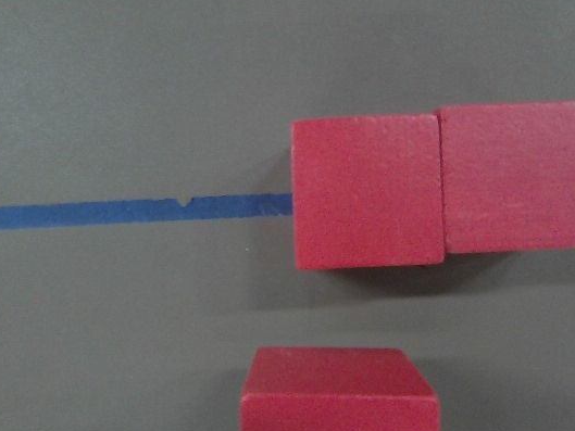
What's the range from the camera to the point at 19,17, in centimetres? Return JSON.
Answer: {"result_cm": 22.3}
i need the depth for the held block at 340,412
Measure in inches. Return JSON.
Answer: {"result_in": 5.3}
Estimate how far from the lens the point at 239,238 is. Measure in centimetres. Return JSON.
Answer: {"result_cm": 21.9}
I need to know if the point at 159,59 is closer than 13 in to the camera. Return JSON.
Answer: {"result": true}
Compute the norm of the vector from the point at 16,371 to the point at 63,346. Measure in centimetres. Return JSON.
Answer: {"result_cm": 2.3}
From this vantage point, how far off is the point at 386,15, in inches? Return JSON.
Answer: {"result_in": 8.7}
